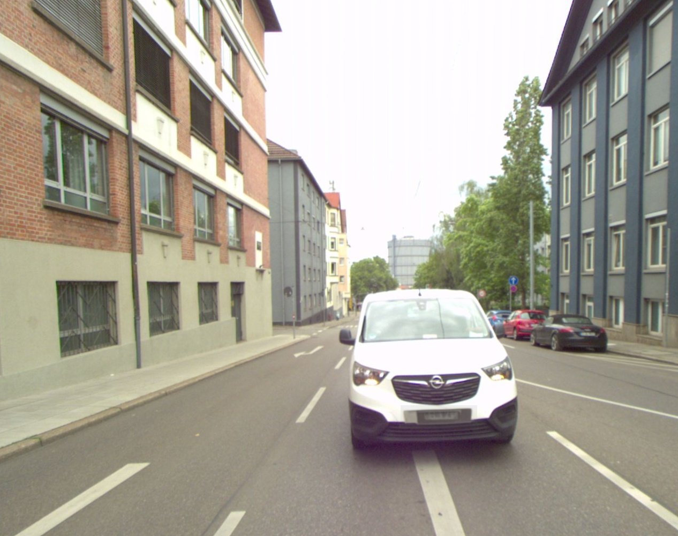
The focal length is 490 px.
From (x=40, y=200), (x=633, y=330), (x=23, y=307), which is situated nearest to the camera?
(x=23, y=307)

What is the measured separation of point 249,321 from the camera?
2449 cm

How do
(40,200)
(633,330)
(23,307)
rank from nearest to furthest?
(23,307) < (40,200) < (633,330)

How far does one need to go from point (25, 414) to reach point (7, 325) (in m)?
1.61

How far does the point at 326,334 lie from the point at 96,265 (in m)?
20.9

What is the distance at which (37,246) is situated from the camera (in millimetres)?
9908

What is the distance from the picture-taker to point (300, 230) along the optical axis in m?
41.0

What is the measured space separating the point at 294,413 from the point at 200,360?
9.04 meters

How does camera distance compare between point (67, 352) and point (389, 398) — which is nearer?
point (389, 398)

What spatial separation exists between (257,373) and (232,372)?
1.04m

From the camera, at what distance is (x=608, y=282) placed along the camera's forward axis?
845 inches

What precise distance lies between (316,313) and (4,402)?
4051 cm

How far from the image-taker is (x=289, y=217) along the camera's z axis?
40978 mm

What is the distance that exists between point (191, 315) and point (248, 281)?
734 centimetres

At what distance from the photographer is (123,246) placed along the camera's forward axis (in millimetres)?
13067

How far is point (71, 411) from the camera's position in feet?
27.9

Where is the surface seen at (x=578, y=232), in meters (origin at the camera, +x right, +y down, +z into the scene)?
(12.54, -1.83, 24.68)

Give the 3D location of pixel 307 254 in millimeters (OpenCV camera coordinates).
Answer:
(-2597, -1066, 43837)

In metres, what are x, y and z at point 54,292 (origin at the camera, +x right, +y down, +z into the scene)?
(-5.62, 0.53, 10.26)

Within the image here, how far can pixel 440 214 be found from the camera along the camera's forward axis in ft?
203

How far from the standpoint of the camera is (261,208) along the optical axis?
90.6 ft

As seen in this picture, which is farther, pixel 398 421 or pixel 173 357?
pixel 173 357
